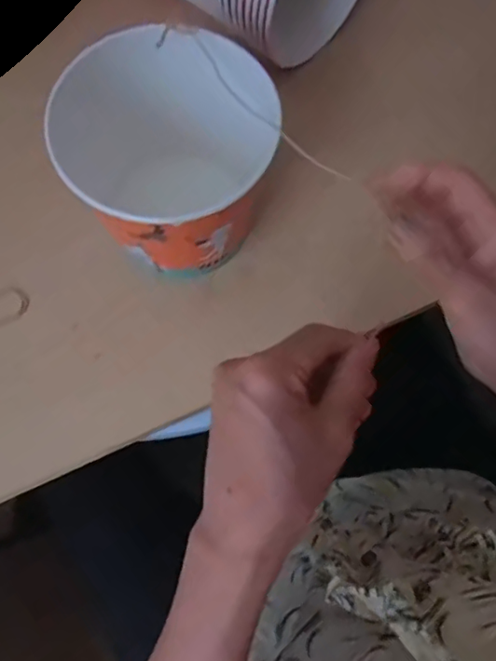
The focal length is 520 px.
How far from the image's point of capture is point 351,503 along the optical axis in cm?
45.3

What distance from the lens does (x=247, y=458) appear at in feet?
0.811

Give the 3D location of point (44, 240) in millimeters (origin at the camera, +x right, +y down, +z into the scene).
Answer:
(-183, -81, 465)

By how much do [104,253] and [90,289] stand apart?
3.4 centimetres

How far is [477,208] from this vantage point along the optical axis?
305 mm

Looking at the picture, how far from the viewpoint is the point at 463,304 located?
0.922ft

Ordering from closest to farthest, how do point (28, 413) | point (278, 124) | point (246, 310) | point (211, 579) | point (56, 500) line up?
point (211, 579), point (278, 124), point (28, 413), point (246, 310), point (56, 500)

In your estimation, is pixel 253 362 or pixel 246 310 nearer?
pixel 253 362

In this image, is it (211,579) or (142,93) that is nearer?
(211,579)

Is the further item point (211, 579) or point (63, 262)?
point (63, 262)

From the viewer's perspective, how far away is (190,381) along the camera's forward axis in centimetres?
45.6

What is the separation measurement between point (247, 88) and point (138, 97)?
8.3 centimetres

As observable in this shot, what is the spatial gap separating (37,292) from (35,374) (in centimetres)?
7.3

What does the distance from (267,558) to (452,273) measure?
0.176 metres

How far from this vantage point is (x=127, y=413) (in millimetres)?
447

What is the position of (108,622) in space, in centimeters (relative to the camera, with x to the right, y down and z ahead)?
(-14.3, 29.9, 53.1)

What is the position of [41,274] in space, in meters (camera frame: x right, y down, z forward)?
(-0.184, -0.050, 0.462)

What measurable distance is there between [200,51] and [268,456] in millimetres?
306

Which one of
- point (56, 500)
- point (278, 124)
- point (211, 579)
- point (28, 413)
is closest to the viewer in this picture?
point (211, 579)

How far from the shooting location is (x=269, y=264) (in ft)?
1.635

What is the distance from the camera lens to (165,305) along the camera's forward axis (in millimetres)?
459

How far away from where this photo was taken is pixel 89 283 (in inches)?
18.15

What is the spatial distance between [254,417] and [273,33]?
47.7 cm
